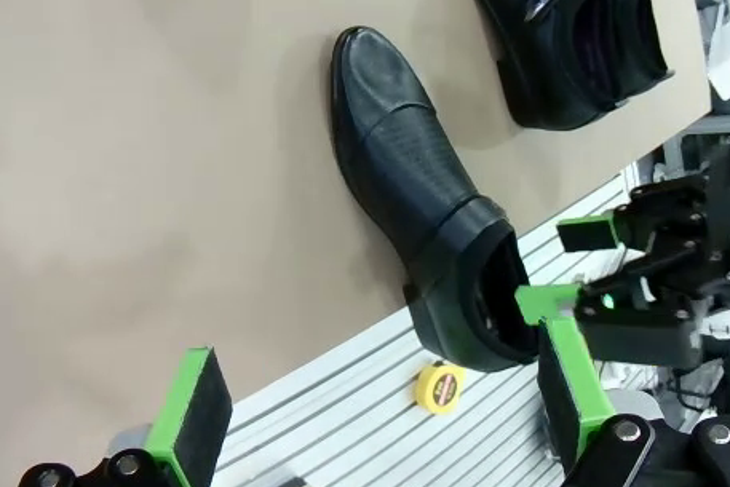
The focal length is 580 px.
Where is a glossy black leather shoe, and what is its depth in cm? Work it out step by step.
Location: (454, 238)
Edge pixels: (346, 31), (506, 367)
Apparent size = √((506 - 346)² + (367 - 31)²) = 372 px
True size ≈ 26.3 cm
Distance = focal length · true size / apparent size = 580 · 26.3 / 372 = 41.0 cm
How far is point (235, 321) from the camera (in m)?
0.363
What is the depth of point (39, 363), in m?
0.283
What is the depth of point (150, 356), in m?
0.327
